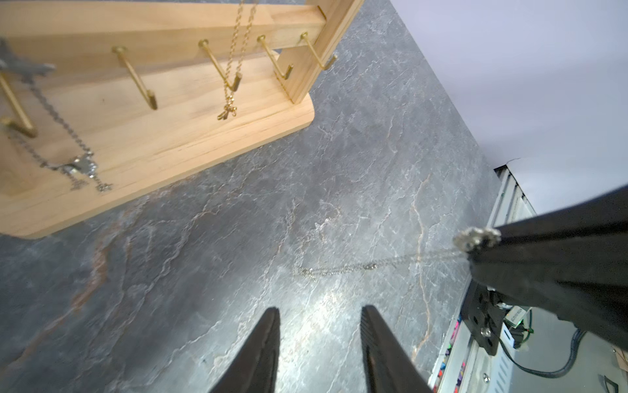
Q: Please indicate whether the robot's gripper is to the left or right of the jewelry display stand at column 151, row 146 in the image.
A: right
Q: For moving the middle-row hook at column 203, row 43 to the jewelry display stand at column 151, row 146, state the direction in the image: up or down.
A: down
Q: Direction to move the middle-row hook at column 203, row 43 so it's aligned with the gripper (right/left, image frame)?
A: right
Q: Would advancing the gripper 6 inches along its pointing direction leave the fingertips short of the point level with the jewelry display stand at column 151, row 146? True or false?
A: false
